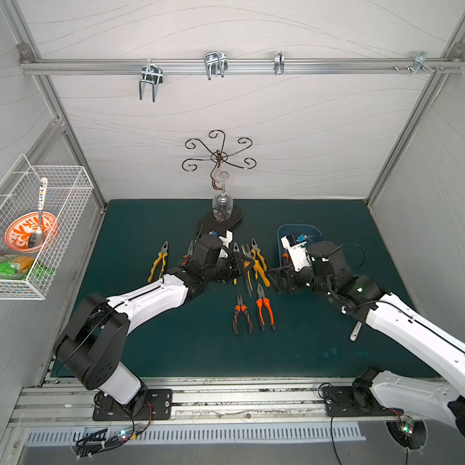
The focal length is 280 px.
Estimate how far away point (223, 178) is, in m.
0.85
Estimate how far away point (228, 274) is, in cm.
75.8
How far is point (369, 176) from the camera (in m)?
1.19
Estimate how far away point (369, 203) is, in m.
1.27
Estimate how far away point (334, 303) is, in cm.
56.8
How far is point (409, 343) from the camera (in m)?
0.49
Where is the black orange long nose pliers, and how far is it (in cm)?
(241, 307), 92.0 cm
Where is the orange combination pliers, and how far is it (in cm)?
(261, 300), 92.9 cm
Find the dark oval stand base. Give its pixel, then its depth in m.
(236, 214), 1.166 m
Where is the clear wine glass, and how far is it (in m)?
(222, 205), 0.982 m
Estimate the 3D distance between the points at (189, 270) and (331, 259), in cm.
32.8
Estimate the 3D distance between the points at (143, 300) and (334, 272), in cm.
37.9
